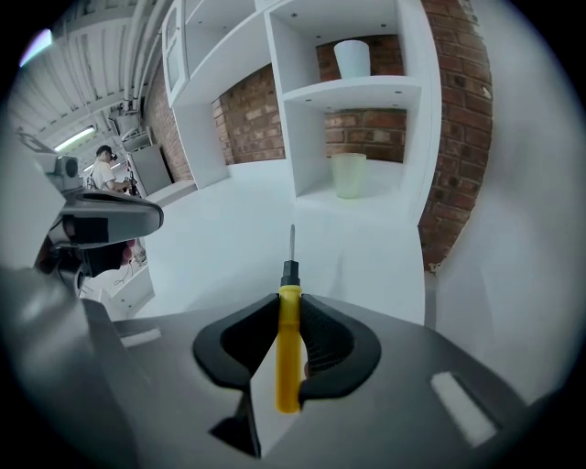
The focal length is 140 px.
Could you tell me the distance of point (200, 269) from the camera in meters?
0.21

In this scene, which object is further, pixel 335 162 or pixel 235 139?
pixel 235 139

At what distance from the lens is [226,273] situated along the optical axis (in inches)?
7.73

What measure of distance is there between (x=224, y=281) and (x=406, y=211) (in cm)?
35.0

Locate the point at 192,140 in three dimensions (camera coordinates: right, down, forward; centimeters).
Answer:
(-57.2, -51.5, 60.9)

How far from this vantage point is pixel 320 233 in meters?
0.24

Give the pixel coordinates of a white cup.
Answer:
(352,58)

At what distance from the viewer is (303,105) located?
0.28 meters

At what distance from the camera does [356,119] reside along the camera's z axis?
0.40 meters

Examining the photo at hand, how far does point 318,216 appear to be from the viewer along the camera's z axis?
286mm

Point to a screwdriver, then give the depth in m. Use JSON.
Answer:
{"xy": [288, 353], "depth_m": 0.088}

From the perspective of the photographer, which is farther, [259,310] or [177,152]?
[177,152]

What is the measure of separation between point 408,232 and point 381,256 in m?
0.10

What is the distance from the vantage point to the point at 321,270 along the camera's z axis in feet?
0.59

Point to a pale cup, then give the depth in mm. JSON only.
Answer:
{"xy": [348, 174], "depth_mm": 279}

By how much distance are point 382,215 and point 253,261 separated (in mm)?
261

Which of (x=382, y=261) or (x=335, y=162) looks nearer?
(x=382, y=261)

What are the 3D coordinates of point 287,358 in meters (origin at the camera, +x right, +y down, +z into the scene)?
(-0.004, 0.100, 0.085)

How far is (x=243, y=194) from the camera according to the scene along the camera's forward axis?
490 mm

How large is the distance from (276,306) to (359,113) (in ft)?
2.00
